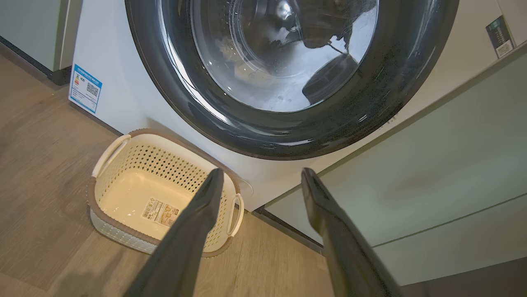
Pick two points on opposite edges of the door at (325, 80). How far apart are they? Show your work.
True size ~ 47.1 cm
Endpoints: (152, 80), (425, 80)
Apparent size = 425 - 152 = 273 px
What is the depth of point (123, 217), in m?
0.458
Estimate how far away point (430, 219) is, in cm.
57.4
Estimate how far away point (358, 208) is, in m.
0.582
